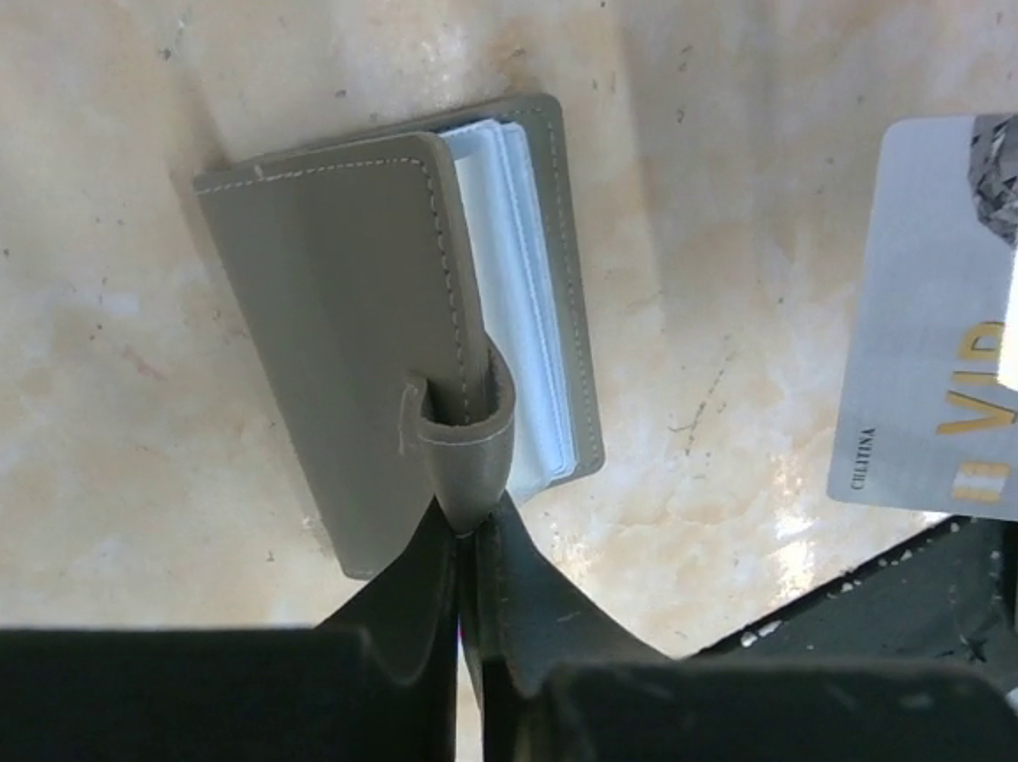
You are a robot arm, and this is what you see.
**Question:** Is the grey card holder @ x=344, y=240 closest to the right or left edge of the photo?
[A] left
[B] right
**Answer:** [A]

**Question:** Suppose another picture is butted against this photo's right edge. Is the grey card holder @ x=344, y=240 nearer that shared border than the opposite edge?
[A] yes
[B] no
**Answer:** [B]

